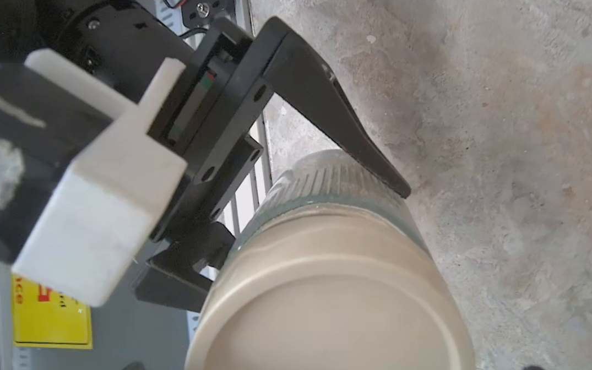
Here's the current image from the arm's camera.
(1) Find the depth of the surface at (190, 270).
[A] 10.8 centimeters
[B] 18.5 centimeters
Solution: B
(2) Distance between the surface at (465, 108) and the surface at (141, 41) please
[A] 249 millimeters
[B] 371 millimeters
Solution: A
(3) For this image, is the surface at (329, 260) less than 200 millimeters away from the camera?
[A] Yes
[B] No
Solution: A
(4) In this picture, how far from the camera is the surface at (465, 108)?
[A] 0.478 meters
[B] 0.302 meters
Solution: B
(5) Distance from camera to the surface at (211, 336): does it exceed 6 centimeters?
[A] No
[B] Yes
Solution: B
